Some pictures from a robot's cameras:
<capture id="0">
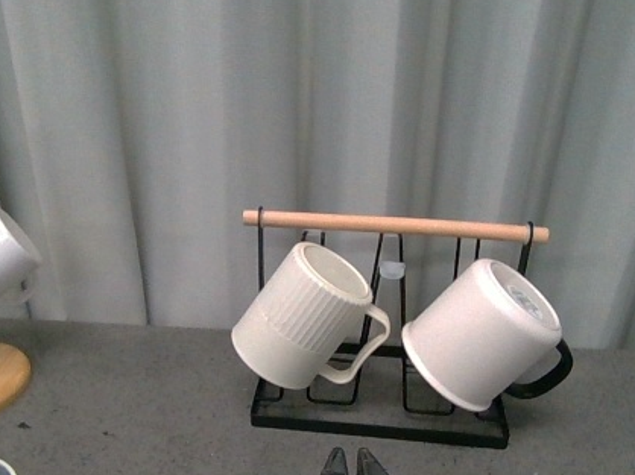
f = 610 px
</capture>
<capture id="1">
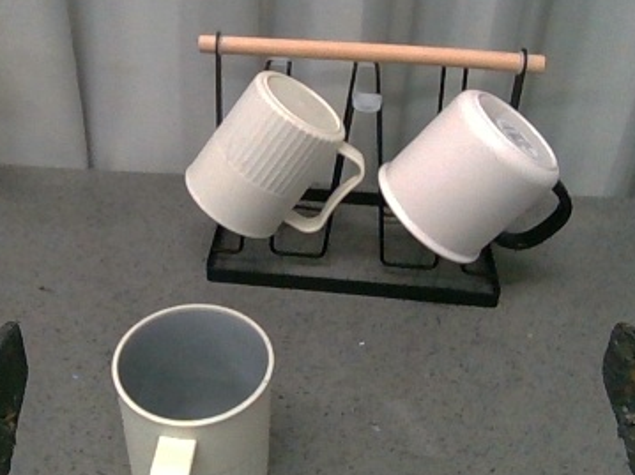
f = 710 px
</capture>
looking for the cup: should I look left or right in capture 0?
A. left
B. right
B
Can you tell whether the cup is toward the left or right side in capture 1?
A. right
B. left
B
